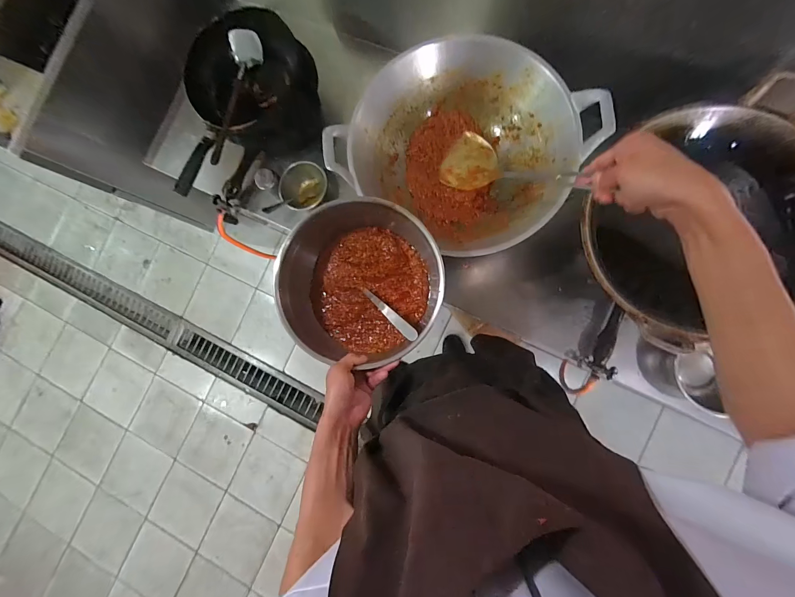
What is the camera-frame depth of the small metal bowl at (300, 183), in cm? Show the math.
Opposite edges: (278, 186), (328, 186)
Physical size across the view ≈ 13.4 cm
Size in pixels = 328 − 278 = 50 px
Focal length ≈ 330 px
Distance from the camera = focal length × physical size ÷ size in pixels = 330 × 13.4 ÷ 50 = 88.4 cm
